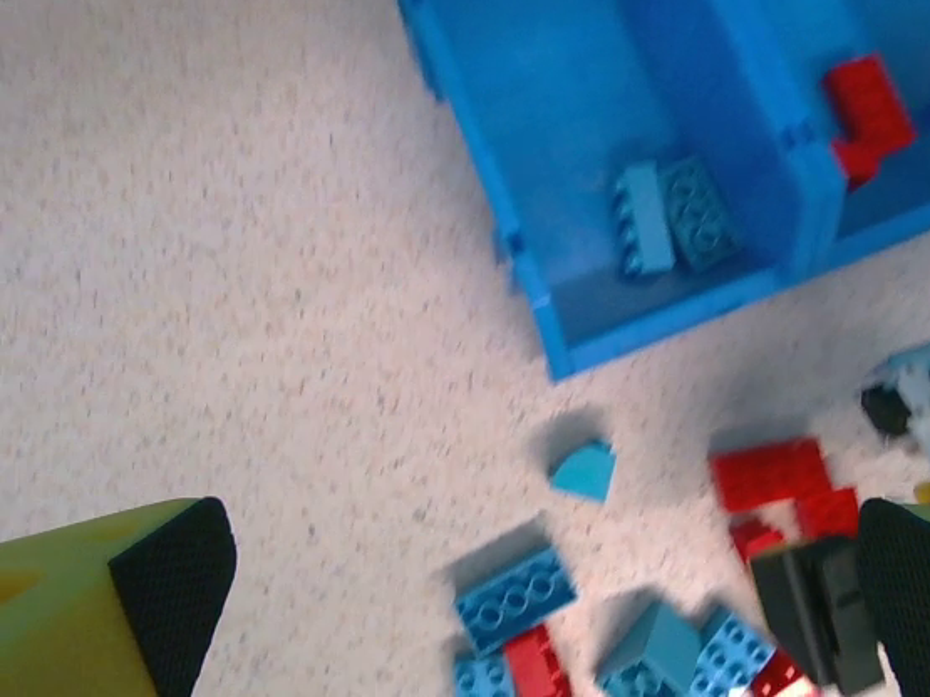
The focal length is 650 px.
Starting above the blue brick @ (523, 595), does the gripper need to move left in the image to reach the red lego @ (754, 478)? Answer: no
If this image were projected onto a see-through screen, is the red lego @ (754, 478) on the right or left for viewers on the projector's side? Answer: right
